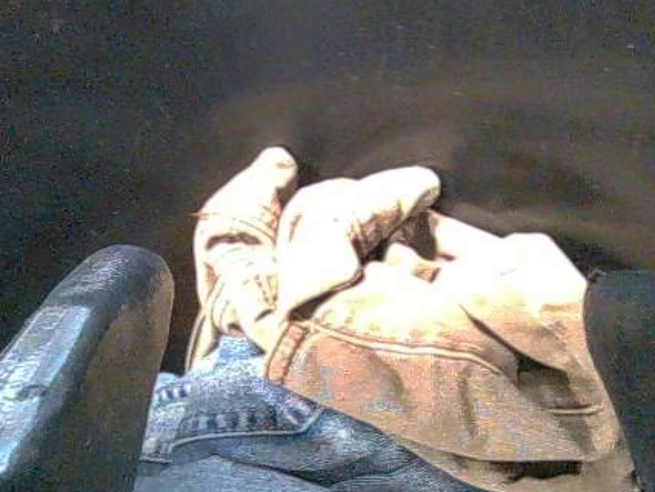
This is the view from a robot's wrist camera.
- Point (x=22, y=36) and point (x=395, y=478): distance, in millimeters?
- Somewhere around 178 mm.
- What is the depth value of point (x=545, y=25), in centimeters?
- It's about 16.1 cm away.
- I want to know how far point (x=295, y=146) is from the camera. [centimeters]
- That's 23.9 cm.
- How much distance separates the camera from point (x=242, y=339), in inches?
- Looks like 8.6 in.
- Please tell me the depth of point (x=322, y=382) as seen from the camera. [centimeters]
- Its depth is about 19.3 cm.
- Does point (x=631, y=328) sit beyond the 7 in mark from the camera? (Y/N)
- N
